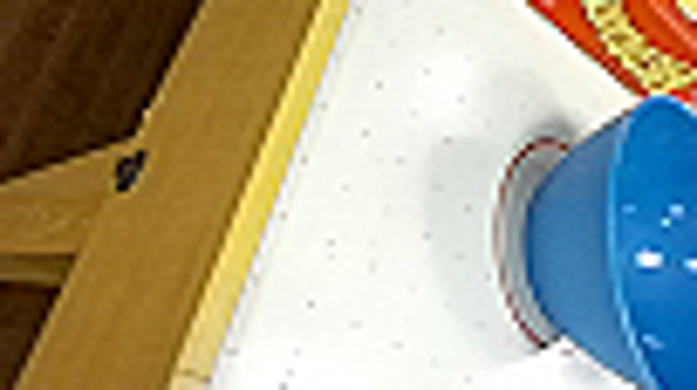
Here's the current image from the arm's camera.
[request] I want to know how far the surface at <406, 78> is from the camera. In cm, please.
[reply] 29.4 centimeters, roughly.
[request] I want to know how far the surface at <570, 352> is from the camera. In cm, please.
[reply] 36.1 centimeters, roughly.
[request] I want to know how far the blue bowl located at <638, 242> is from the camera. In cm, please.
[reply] 38.4 centimeters, roughly.
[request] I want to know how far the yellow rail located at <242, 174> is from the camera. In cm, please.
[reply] 22.1 centimeters, roughly.
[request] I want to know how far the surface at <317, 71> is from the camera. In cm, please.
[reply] 23.7 centimeters, roughly.
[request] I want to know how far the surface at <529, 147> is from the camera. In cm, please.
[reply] 35.1 centimeters, roughly.
